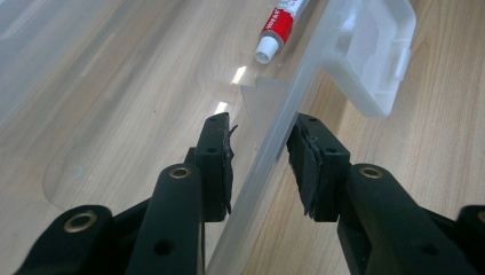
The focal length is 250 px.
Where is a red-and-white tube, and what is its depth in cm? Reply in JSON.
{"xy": [278, 26], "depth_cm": 19.1}
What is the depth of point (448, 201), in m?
0.15
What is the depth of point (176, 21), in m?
0.24
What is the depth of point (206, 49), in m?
0.22
